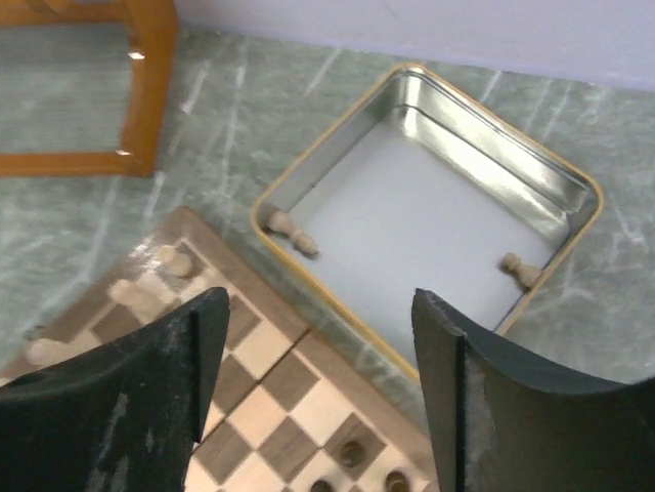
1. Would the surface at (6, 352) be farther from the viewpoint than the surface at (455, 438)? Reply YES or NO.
YES.
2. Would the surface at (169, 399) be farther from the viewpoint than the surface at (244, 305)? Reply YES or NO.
NO.
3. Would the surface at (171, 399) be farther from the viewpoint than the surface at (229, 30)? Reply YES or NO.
NO.
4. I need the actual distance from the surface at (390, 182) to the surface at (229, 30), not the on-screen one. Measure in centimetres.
Approx. 23.2 cm.
